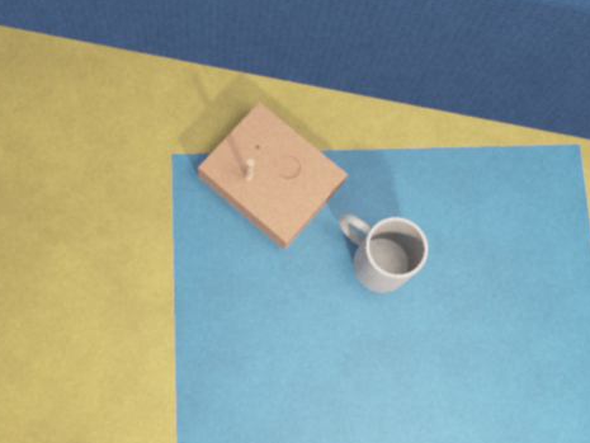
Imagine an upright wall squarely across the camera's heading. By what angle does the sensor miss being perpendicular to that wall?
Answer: 15°.
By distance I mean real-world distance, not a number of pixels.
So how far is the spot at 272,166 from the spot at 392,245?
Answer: 170 millimeters.
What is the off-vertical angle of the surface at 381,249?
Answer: 90°.
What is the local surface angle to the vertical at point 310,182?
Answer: 90°.
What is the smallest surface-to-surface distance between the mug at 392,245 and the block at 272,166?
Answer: 28 millimeters.
